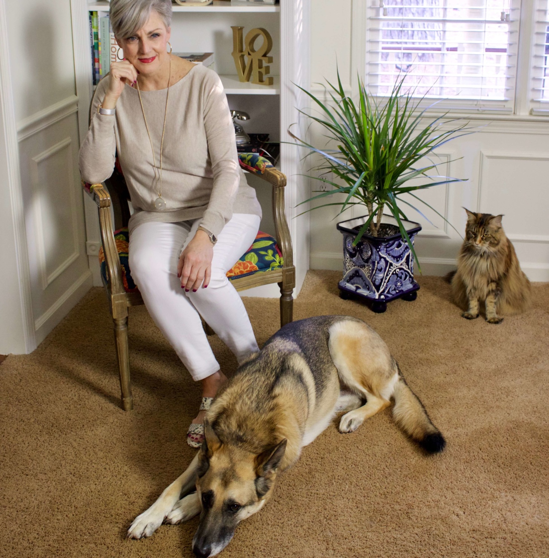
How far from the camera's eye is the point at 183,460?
1952 millimetres

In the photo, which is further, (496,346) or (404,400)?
(496,346)

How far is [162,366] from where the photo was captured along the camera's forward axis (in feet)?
8.17

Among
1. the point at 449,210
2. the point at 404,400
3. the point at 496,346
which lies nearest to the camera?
the point at 404,400

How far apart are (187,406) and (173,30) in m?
1.84

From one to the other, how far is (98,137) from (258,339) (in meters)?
1.04

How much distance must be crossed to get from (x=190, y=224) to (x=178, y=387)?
604 millimetres

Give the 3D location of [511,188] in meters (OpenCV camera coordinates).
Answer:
(1.16, -0.44, 3.11)

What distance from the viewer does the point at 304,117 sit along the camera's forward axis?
3.04 m

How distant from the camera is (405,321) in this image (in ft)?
9.25

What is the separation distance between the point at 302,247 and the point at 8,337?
4.67ft

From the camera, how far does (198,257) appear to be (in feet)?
6.43

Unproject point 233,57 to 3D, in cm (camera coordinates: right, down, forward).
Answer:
(-19, -102, 291)

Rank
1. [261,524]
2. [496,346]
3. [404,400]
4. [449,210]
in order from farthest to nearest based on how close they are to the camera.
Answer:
[449,210] > [496,346] > [404,400] > [261,524]

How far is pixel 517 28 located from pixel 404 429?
77.7 inches

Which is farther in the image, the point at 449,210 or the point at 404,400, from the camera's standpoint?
the point at 449,210

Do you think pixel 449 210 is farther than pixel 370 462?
Yes

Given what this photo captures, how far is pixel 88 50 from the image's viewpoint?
112 inches

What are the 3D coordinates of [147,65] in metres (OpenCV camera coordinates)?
(-0.42, -0.70, 2.09)

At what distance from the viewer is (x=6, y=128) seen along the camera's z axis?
2.32 metres

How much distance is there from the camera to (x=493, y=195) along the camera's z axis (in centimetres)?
314

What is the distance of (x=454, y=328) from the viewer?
2.76 meters

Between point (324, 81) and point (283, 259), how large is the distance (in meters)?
1.22
